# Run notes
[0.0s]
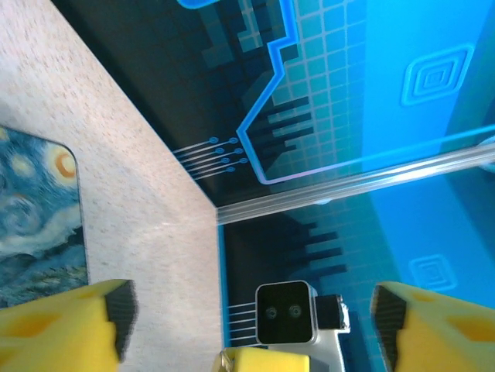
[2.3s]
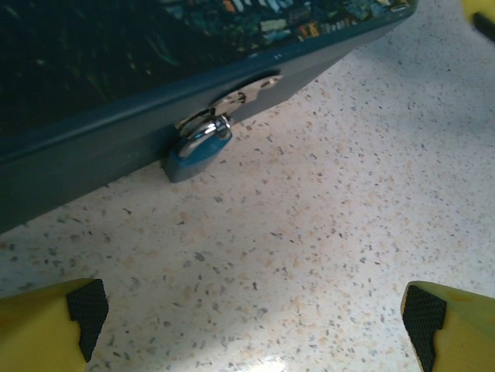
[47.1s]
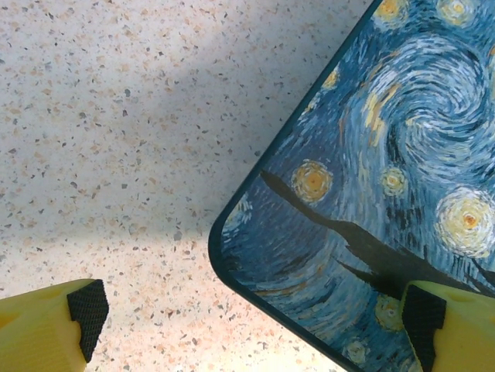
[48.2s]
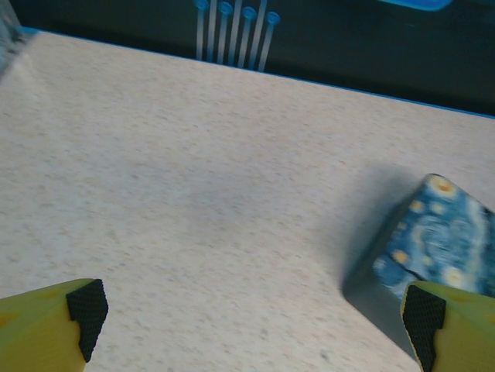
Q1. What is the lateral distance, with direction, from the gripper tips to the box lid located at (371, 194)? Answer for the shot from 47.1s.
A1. About 0.038 m to the right.

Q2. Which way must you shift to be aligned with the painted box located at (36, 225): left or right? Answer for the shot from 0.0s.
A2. The answer is left.

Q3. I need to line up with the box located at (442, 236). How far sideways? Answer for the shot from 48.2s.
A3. 0.198 m to the right, roughly.

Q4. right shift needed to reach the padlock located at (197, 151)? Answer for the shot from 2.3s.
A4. No

